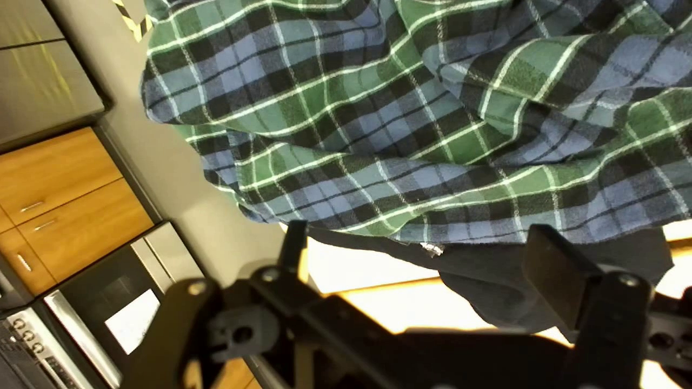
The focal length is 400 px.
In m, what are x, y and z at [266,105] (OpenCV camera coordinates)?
(-0.069, -0.077, 0.342)

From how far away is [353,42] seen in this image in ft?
1.157

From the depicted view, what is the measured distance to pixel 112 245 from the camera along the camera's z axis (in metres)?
2.322

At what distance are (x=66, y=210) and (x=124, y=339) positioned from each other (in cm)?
77.9

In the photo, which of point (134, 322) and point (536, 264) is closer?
point (536, 264)

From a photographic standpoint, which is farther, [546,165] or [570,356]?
[546,165]

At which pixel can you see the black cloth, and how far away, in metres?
[487,281], 0.385 metres

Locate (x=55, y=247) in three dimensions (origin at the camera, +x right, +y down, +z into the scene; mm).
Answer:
(-1538, 278, 2094)

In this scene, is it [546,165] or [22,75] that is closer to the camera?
[546,165]

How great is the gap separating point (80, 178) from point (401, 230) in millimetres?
2465

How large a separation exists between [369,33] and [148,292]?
2439mm

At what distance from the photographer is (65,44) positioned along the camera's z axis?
2181 millimetres

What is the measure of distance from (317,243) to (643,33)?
41.7 centimetres

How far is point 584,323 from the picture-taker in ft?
0.294

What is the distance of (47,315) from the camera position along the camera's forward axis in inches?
77.46

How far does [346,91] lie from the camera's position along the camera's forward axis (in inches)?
14.83

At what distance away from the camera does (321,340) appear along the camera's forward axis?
0.086m

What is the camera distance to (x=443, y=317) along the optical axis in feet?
1.648
